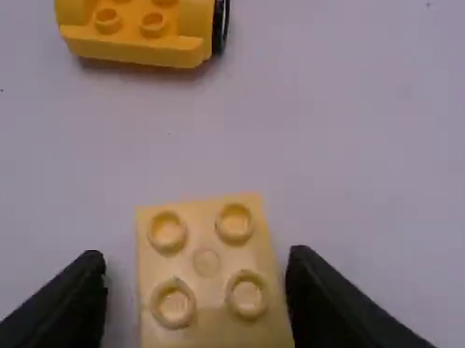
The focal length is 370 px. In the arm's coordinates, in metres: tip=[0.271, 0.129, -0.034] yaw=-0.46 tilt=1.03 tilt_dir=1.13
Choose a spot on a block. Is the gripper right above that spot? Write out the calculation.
Block: pixel (208, 281)
Where the gripper would land: (198, 269)
Error right in the picture ~ 0.003 m
Error up in the picture ~ -0.004 m
Picture right, in the arm's axes = (cos(yaw), sin(yaw)) = (cos(-0.46), sin(-0.46)) = (0.896, -0.444)
Picture up, in the arm's axes = (-sin(yaw), cos(yaw)) = (0.444, 0.896)
Move = error right * picture right + error up * picture up = 0.003 * (0.896, -0.444) + (-0.004) * (0.444, 0.896) = (0.001, -0.005) m
Goal = tip + move = (0.271, 0.129) + (0.001, -0.005) = (0.272, 0.124) m
Length of the move = sqrt(0.001**2 + (-0.005)**2) = 0.005 m
Lined up (within 0.02 m)? 0.005 < 0.02, so yes
